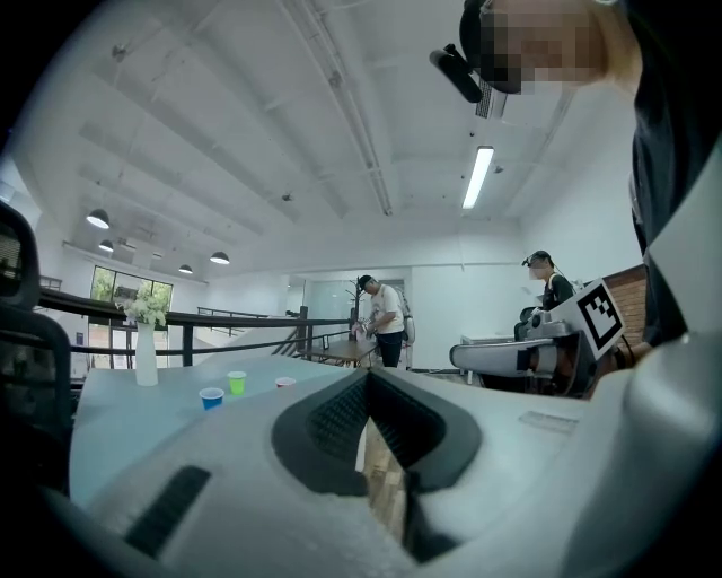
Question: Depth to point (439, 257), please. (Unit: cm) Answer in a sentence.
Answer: Point (439, 257) has a depth from the camera of 334.3 cm.

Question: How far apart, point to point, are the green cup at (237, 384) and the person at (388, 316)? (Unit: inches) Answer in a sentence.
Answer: The direct distance between the green cup at (237, 384) and the person at (388, 316) works out to 68.9 in.

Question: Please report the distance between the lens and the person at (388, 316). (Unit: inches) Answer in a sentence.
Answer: The person at (388, 316) sits 81.6 in from the camera.

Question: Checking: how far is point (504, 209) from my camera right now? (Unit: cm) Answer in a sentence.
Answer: Measured from the camera, point (504, 209) is 282.1 cm away.

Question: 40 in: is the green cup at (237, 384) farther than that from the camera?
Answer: Nope

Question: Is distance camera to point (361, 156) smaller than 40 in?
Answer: Nope

